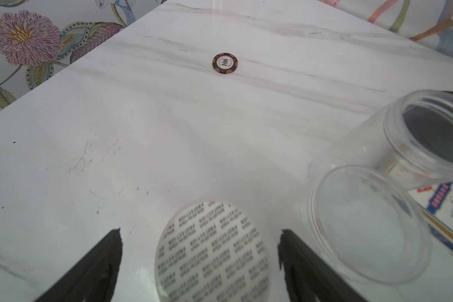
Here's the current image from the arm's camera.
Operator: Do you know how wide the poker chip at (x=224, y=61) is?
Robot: 3.9 cm
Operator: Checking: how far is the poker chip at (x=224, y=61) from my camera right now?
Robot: 30.2 cm
